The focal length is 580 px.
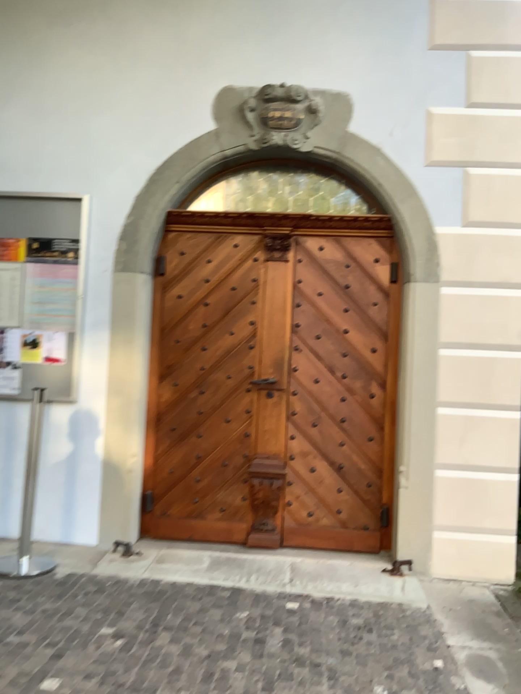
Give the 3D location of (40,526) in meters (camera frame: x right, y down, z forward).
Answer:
(-1.38, 1.17, 3.66)

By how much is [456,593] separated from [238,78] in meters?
3.49

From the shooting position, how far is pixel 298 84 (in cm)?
377

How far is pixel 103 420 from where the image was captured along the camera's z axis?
146 inches

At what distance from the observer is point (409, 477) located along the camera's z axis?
11.7 feet

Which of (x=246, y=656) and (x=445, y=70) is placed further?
(x=445, y=70)

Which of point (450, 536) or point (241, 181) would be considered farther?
point (241, 181)

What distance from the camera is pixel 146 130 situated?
3787mm

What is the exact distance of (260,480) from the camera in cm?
375

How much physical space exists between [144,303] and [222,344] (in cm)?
58

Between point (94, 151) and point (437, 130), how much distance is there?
2202 mm

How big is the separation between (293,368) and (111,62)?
2.35m

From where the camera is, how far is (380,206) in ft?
12.2

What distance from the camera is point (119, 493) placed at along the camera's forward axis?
3.76m

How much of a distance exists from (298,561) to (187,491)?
0.84 meters

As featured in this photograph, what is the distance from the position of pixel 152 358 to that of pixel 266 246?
1.06 meters

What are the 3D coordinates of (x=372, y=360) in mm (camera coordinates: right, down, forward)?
(737, 139, 3818)

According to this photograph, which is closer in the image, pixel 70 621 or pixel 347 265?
pixel 70 621

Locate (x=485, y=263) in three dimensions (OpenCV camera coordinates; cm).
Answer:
(140, -47, 360)

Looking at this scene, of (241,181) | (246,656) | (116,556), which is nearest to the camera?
(246,656)

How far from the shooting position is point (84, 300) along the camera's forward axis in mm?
3732

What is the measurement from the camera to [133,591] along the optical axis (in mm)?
3225

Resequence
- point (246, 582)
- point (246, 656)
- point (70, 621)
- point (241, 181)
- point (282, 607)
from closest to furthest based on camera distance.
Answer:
point (246, 656) < point (70, 621) < point (282, 607) < point (246, 582) < point (241, 181)
